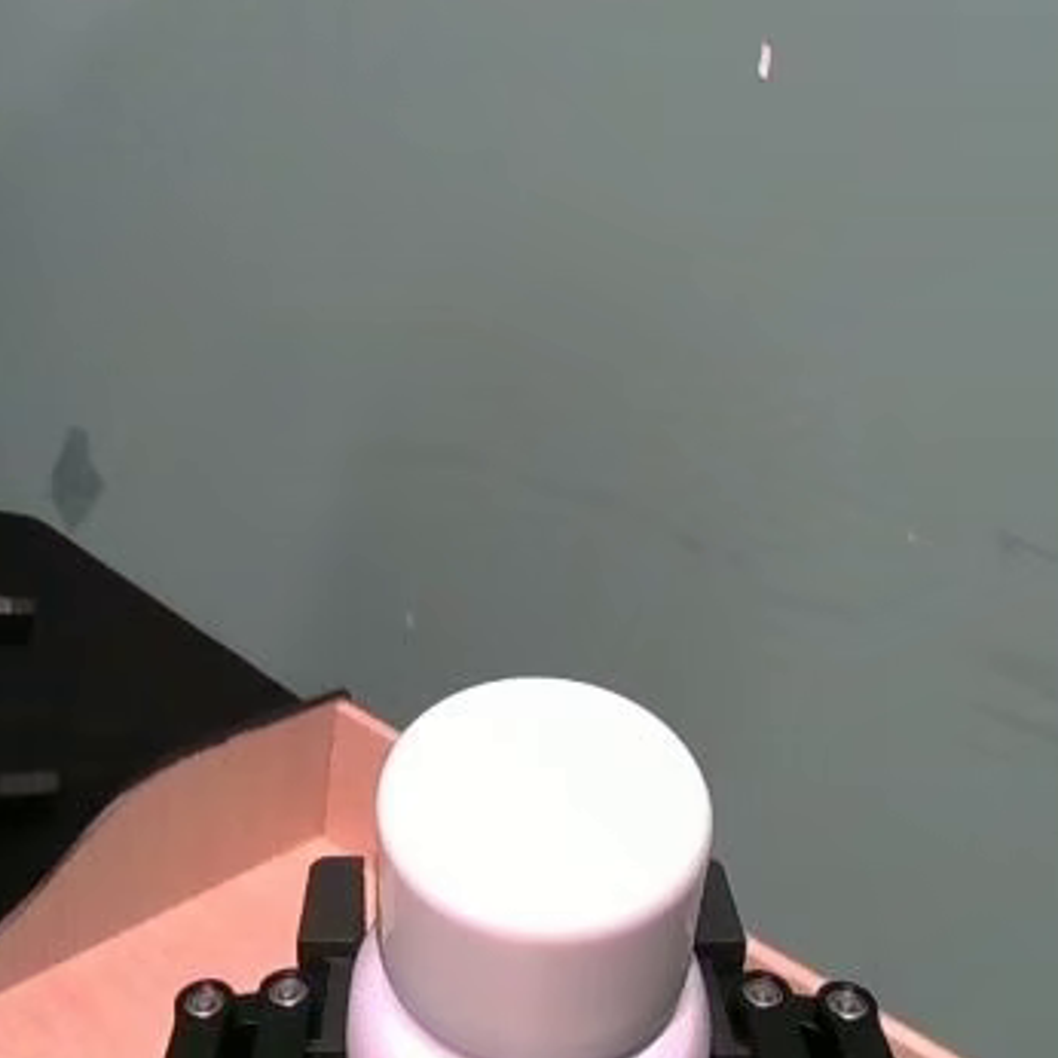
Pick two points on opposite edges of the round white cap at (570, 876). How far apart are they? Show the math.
Actual size ≈ 3.1 cm
Opposite edges: (380, 876), (701, 876)
Size in the image = 701 − 380 = 321 px
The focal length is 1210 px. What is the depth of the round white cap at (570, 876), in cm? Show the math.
Distance = focal length × actual size / size in the image = 1210 × 3.1 / 321 = 11.7 cm
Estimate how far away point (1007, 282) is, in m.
0.390
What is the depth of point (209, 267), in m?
0.691
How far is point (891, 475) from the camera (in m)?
0.432
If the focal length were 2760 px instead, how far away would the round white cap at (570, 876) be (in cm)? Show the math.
Distance = focal length × actual size / size in the image = 2760 × 3.1 / 321 = 26.7 cm
